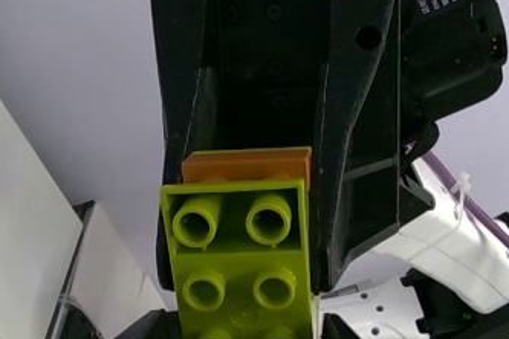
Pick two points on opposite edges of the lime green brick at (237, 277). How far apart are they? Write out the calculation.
Real size ~ 3.0 cm
Endpoints: (175, 281), (307, 273)
Size in pixels = sqrt((307 - 175)**2 + (281 - 273)**2) = 132 px
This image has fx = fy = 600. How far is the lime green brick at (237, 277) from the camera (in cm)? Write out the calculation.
Depth = focal length * real size / size in pixels = 600 * 3.0 / 132 = 13.6 cm
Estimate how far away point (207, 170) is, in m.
0.139
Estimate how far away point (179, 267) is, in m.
0.134
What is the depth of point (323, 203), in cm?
14.6
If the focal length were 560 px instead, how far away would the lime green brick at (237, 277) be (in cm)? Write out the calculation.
Depth = focal length * real size / size in pixels = 560 * 3.0 / 132 = 12.7 cm
